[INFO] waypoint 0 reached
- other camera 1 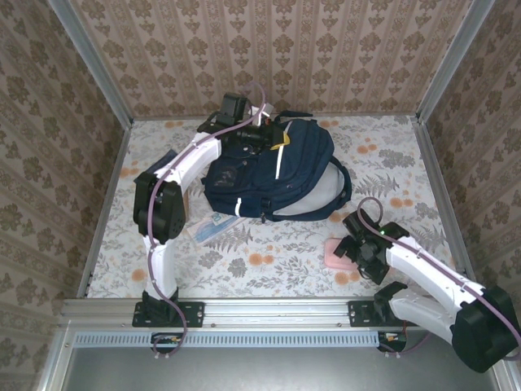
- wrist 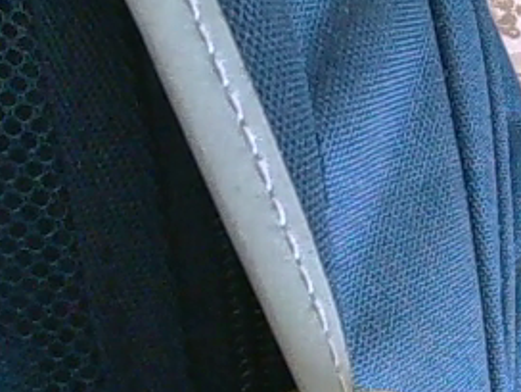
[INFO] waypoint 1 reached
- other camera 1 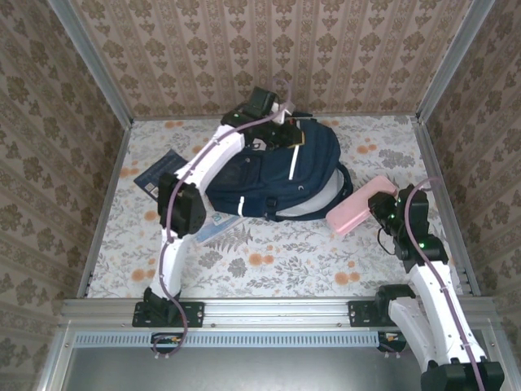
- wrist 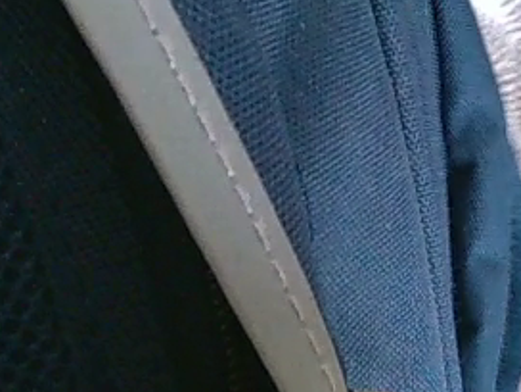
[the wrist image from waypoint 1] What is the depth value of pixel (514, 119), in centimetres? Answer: 31.1 centimeters.
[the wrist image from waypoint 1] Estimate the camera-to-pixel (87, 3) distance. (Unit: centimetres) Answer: 6.6 centimeters.
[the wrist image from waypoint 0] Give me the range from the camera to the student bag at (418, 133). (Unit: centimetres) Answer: 12.5 centimeters.
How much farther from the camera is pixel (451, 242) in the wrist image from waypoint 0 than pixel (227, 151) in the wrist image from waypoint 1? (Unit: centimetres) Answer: 5.7 centimeters.
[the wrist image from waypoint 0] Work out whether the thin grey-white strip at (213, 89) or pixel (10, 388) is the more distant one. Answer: Pixel (10, 388).
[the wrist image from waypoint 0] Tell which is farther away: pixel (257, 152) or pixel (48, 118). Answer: Pixel (48, 118).
